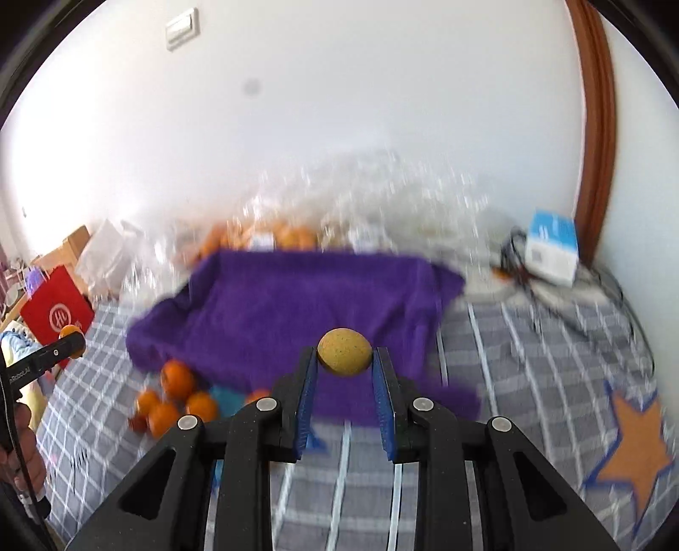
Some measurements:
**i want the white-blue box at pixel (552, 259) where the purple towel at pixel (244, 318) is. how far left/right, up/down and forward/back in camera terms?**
Left 16.8 inches, down 3.2 inches, forward 0.8 inches.

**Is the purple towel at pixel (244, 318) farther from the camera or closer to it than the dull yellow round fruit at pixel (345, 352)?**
Farther.

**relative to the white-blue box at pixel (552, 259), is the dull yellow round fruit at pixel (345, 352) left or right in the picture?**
Left.

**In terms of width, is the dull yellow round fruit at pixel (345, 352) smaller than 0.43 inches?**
Nope.

